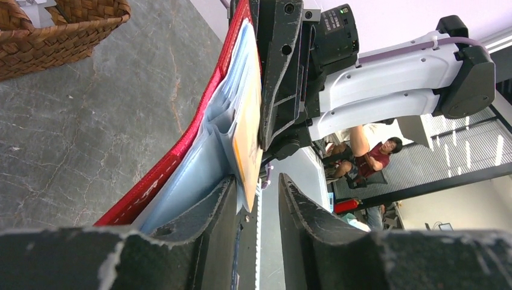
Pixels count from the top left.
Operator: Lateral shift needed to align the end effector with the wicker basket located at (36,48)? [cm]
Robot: 15.8 cm left
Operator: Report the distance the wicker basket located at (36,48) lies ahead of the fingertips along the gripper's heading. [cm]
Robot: 9.2 cm
